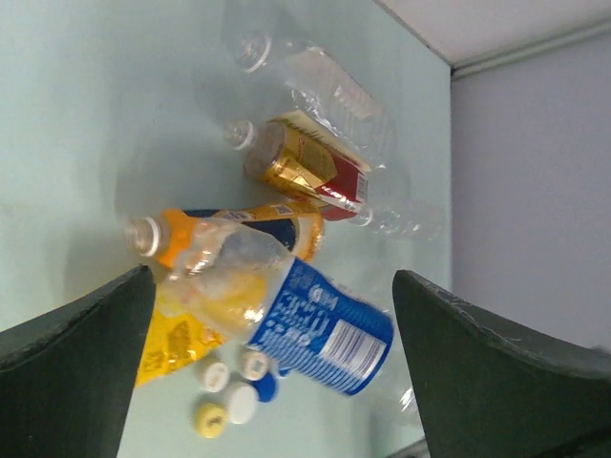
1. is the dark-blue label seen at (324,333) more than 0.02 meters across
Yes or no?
yes
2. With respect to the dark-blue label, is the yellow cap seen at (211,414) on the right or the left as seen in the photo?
left
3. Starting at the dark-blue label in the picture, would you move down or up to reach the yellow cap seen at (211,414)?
down
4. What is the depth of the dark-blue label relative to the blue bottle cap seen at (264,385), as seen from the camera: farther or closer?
closer
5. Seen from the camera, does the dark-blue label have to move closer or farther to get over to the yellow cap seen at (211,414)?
farther
